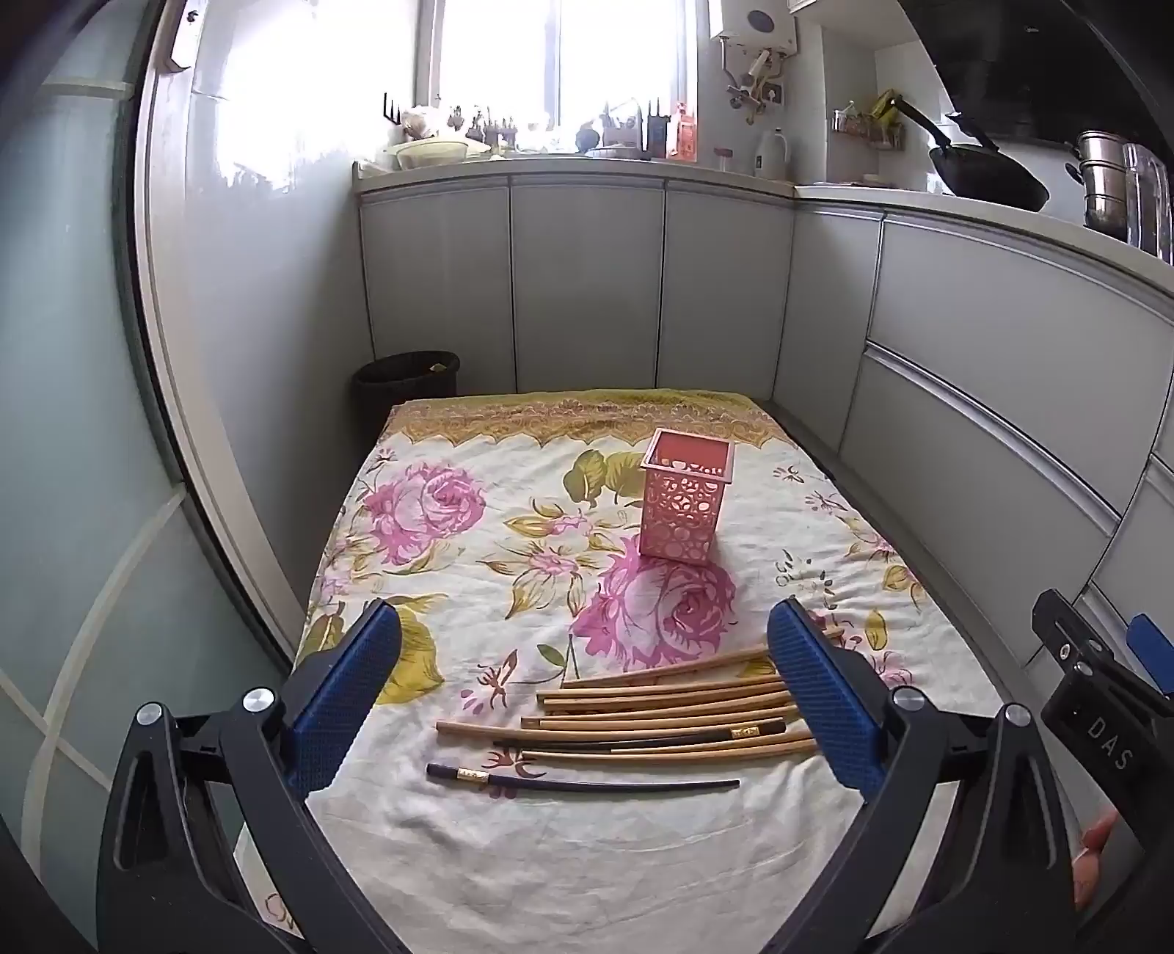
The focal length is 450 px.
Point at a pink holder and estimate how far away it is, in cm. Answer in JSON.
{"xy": [686, 495], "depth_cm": 38.1}
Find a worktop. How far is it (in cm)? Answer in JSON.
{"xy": [587, 865], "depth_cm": 18.8}
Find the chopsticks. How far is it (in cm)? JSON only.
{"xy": [660, 716], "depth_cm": 28.0}
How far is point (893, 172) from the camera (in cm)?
107.6
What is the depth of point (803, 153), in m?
1.229
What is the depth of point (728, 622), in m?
0.353
